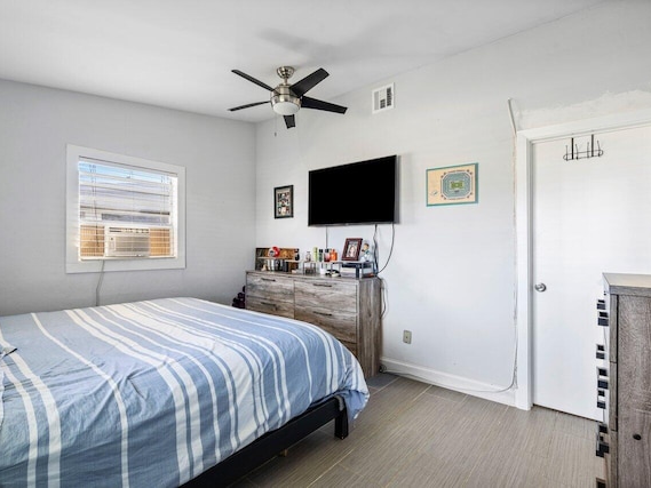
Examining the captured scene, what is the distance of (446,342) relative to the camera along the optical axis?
117 inches

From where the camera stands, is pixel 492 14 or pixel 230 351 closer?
pixel 230 351

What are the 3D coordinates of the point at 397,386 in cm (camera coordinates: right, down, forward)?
(62, 124, 301)

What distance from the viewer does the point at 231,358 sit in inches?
64.4

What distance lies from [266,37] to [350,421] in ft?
9.09

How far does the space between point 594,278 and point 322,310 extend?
213 centimetres

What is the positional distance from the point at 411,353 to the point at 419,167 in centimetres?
171

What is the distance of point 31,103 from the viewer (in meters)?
3.10

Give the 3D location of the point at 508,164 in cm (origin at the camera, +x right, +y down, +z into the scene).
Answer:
(140, -61, 265)

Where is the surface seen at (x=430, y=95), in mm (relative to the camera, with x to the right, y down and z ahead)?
(931, -1317, 3068)

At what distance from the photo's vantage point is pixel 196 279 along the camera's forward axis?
4102 millimetres

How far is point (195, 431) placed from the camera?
1.41m

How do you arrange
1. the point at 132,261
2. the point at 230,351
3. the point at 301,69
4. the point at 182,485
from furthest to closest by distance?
the point at 132,261 → the point at 301,69 → the point at 230,351 → the point at 182,485

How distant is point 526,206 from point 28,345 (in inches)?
129

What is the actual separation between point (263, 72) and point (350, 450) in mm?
3054

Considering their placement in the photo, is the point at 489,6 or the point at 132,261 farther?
the point at 132,261

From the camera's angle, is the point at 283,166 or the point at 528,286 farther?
the point at 283,166

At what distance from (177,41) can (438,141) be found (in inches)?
87.8

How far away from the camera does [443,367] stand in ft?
9.82

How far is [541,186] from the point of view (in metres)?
2.57

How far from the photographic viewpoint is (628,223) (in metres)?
2.23

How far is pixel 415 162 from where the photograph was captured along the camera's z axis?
3162 millimetres

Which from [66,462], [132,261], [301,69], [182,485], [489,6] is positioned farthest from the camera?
[132,261]
